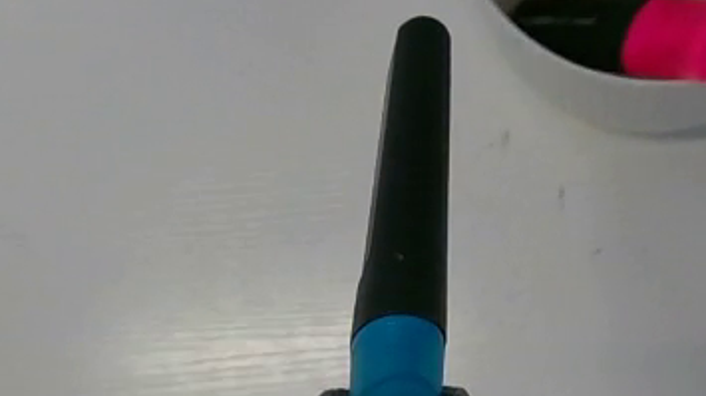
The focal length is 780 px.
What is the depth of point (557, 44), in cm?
29.2
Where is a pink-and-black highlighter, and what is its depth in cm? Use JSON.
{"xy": [647, 36], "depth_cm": 25.5}
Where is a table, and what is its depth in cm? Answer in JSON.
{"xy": [68, 192], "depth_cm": 39.8}
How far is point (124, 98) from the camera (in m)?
0.393
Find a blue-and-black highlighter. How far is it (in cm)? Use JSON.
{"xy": [406, 231], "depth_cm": 14.6}
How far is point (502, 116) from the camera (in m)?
0.354
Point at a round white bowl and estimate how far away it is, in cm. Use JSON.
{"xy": [647, 102], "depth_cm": 27.1}
